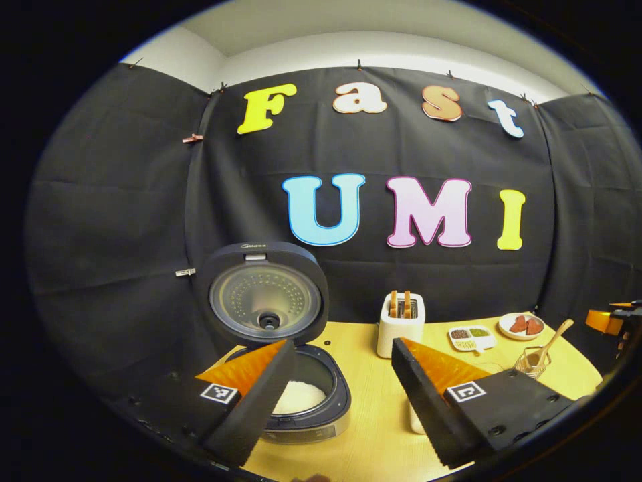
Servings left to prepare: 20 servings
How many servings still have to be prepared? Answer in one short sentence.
There are 20 servings left to prepare.
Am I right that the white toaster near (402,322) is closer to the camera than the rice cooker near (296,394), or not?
No.
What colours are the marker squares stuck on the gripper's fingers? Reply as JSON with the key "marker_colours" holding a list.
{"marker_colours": ["black", "white"]}
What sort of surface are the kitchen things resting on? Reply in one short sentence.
They are resting on a light wood-coloured table.
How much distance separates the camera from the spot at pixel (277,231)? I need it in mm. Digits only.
835
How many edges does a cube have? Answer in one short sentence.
A cube has 12 edges.
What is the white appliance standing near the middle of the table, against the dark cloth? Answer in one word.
Toaster
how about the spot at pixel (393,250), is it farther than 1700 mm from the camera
No.
